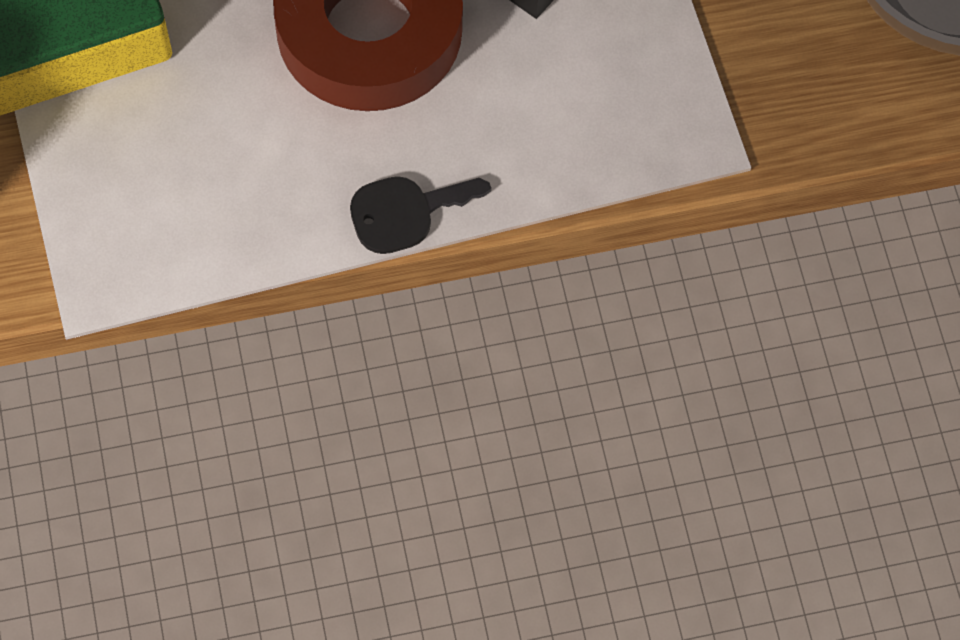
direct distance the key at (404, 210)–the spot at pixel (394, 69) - 5.1 centimeters
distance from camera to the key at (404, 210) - 79.4 centimeters
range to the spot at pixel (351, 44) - 80.1 centimeters
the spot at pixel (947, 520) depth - 155.5 centimeters
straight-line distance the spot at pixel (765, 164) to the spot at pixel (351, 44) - 15.6 centimeters
